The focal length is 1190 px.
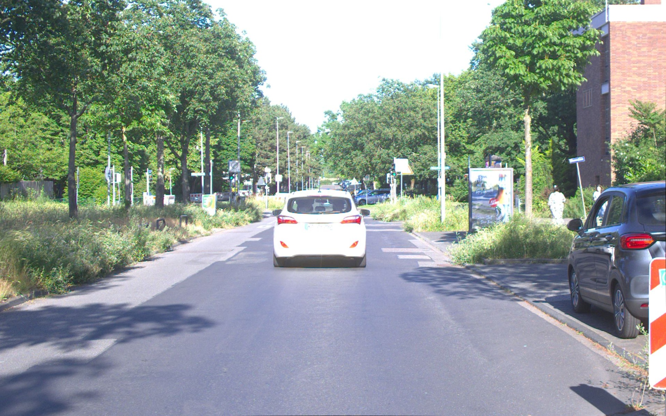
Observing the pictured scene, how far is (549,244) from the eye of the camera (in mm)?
23167

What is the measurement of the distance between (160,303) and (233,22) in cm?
3530

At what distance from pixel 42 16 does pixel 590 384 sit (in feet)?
58.6

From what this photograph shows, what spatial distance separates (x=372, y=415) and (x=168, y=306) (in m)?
7.89

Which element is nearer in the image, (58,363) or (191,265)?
(58,363)

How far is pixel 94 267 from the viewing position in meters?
19.4

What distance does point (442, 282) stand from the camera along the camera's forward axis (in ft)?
65.1

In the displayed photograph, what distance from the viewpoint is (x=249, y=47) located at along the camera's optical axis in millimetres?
49718

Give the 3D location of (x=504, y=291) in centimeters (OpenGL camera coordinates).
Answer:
(268, -133, -1828)

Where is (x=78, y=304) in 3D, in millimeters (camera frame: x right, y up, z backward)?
(-3486, -1387, -16428)

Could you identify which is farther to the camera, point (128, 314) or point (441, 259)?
point (441, 259)

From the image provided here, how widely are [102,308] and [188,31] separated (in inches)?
1313

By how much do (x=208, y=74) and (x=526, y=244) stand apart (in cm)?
2687

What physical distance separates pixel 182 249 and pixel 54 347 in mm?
18767

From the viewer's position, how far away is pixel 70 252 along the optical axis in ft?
59.5

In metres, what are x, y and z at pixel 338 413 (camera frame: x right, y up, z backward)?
(0.05, -1.40, -7.95)

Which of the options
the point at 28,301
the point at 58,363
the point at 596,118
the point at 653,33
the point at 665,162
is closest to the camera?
the point at 58,363

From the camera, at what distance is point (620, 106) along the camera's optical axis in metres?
58.0

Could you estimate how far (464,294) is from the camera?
17447 mm

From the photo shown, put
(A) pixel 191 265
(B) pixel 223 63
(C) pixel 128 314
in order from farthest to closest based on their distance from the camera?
(B) pixel 223 63 > (A) pixel 191 265 > (C) pixel 128 314

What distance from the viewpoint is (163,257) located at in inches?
1083

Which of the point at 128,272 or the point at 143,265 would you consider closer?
the point at 128,272

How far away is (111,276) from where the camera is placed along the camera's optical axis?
21.8 meters
